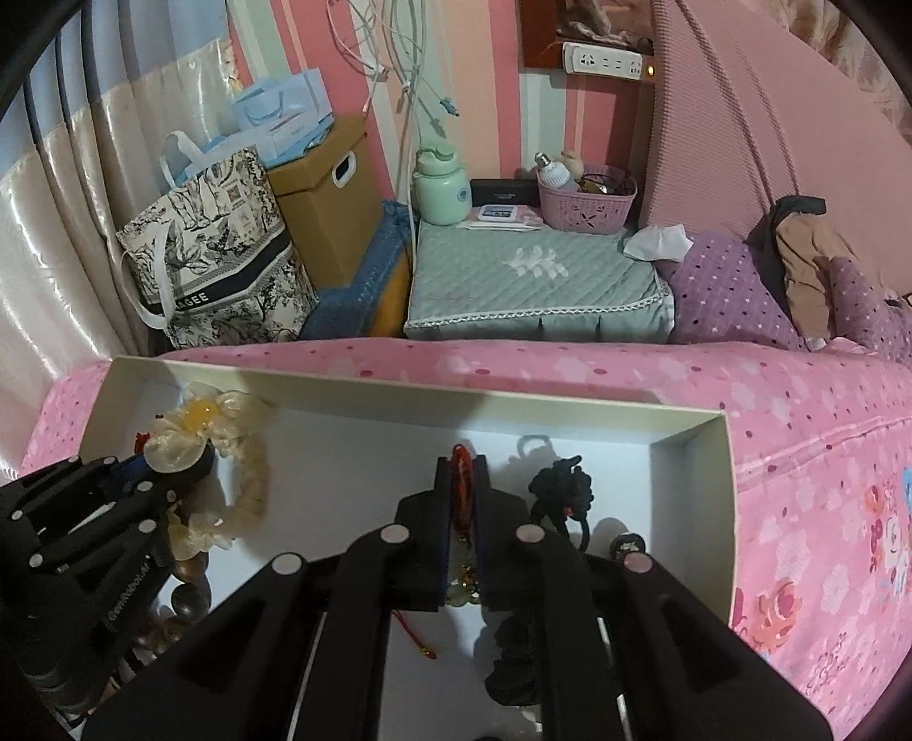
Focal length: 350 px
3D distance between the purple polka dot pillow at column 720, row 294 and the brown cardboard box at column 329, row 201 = 26.4in
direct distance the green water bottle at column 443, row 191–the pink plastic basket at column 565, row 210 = 9.4in
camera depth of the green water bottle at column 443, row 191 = 24.3in
